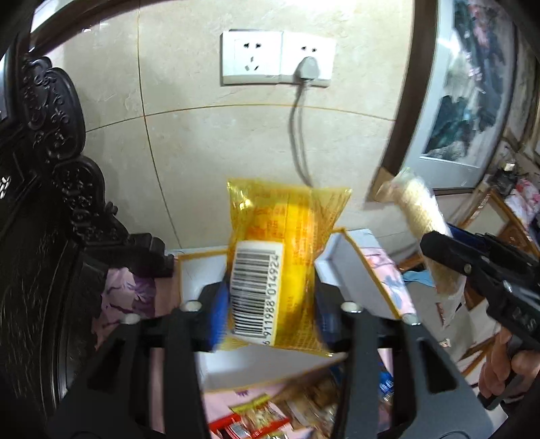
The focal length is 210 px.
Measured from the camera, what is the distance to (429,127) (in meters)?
0.330

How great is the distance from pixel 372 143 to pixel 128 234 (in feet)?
1.722

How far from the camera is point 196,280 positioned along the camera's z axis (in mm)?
369

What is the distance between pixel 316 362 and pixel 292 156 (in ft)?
1.268

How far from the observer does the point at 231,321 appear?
0.297 feet

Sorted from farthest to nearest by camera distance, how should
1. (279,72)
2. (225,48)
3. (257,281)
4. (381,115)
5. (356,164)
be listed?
(356,164), (381,115), (279,72), (225,48), (257,281)

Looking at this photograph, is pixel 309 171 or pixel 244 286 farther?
pixel 309 171

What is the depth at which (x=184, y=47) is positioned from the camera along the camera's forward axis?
0.675 ft

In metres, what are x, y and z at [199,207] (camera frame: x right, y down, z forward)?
(-0.144, -0.016, 0.410)

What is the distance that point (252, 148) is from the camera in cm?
34.9

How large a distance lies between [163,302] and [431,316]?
3.046ft

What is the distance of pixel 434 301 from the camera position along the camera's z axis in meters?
0.622

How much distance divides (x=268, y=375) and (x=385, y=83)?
1.884 feet

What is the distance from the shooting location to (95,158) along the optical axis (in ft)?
0.906

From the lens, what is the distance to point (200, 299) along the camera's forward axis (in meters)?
0.084

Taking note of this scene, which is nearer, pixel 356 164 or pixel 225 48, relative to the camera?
pixel 225 48

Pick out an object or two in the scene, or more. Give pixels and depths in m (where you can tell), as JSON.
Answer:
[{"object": "bar", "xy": [422, 216]}, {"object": "box", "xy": [199, 270], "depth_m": 0.363}, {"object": "double socket", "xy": [276, 57], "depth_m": 0.242}, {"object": "yellow snack packet", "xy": [290, 236], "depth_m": 0.100}, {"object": "grey cable", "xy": [297, 135]}]

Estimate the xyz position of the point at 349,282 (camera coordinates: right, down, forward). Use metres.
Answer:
(0.171, 0.145, 0.406)
